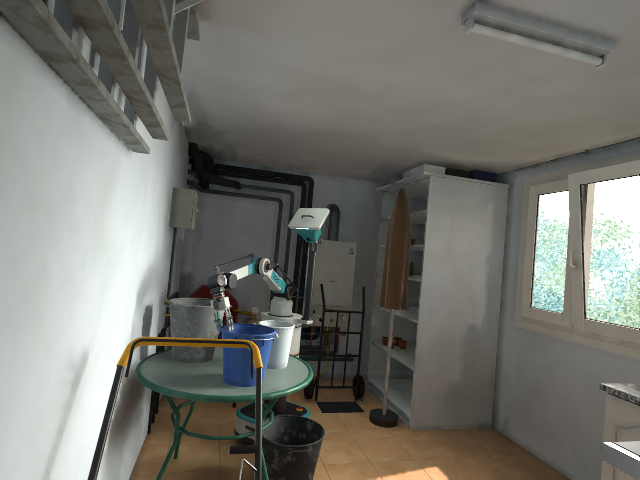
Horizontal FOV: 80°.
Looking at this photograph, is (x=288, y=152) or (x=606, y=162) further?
(x=288, y=152)

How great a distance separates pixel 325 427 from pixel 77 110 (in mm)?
2884

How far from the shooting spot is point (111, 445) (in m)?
1.685

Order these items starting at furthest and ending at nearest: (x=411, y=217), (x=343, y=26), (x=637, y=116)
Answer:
(x=411, y=217) > (x=637, y=116) > (x=343, y=26)

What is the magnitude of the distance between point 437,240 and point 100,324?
262.8 cm

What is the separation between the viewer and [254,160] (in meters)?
3.980

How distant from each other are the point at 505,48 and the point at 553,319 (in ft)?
6.886

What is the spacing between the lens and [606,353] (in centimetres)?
247.0

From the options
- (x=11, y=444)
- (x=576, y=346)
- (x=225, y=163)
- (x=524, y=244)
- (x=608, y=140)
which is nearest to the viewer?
(x=11, y=444)

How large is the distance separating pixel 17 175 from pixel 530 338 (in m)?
3.388

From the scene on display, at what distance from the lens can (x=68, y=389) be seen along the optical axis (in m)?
1.093

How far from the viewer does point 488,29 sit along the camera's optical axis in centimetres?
135.5

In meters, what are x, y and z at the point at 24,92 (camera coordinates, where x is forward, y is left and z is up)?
(0.712, 0.551, 0.275)

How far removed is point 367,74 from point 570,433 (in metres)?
2.748

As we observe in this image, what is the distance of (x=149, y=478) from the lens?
2221 mm

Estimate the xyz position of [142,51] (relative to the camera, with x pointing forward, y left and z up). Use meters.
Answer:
(1.311, 0.609, 0.647)

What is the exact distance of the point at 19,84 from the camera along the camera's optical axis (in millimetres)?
693

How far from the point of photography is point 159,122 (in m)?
1.320

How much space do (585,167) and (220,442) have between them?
3.253 m

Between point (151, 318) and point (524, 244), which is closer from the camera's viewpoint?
point (151, 318)

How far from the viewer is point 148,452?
2.491 meters

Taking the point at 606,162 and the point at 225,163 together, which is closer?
the point at 606,162

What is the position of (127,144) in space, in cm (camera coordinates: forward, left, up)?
(140.4, 70.7, 35.1)
